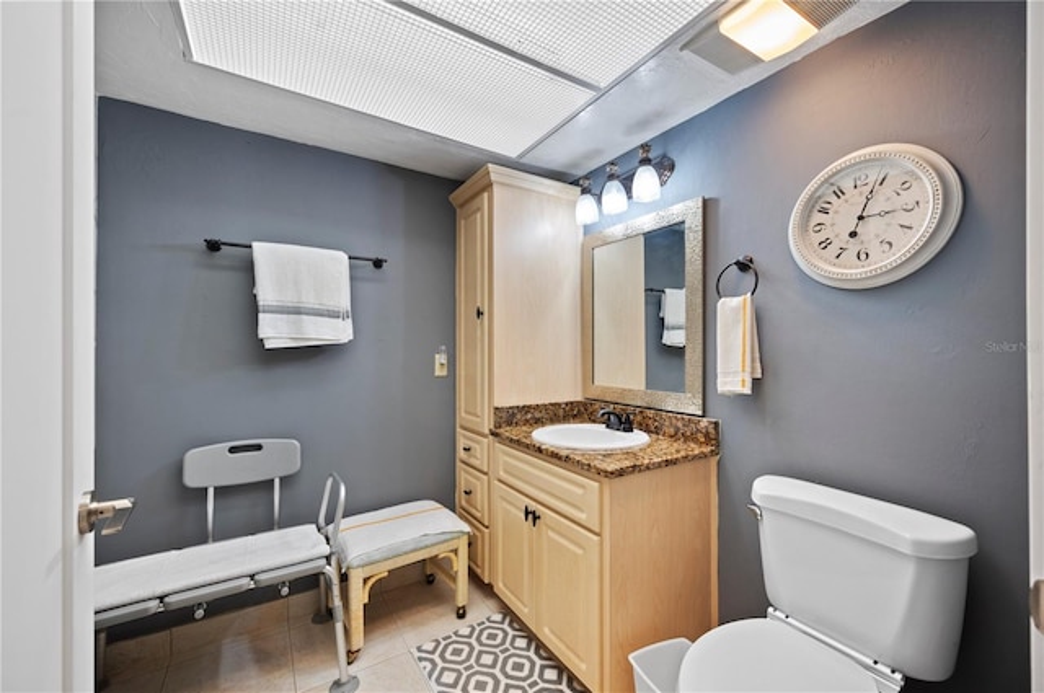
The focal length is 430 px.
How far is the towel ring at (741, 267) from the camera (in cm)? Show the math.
Endpoints: (715, 279), (759, 279)
Actual size ≈ 16.0 cm
Size in pixels = 759 − 715 = 44 px
Depth = focal length × actual size / size in pixels = 430 × 16.0 / 44 = 156.4 cm
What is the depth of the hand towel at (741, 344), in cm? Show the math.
Endpoints: (738, 295), (738, 395)
Actual size ≈ 34.7 cm
Size in pixels = 395 − 295 = 100 px
Depth = focal length × actual size / size in pixels = 430 × 34.7 / 100 = 149.2 cm
